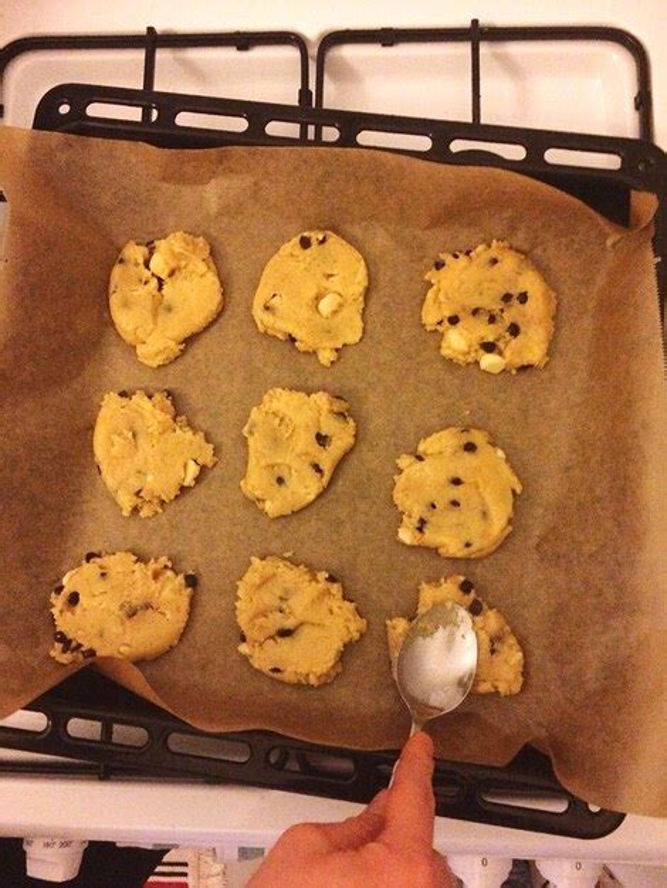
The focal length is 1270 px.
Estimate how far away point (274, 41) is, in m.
0.789
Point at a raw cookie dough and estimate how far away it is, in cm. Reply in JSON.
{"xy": [119, 609], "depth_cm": 73.7}
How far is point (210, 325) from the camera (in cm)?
78.0
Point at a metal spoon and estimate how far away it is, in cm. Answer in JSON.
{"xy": [437, 663], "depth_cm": 70.3}
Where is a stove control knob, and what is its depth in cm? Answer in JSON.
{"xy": [480, 870], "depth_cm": 71.0}
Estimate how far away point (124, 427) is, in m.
0.761
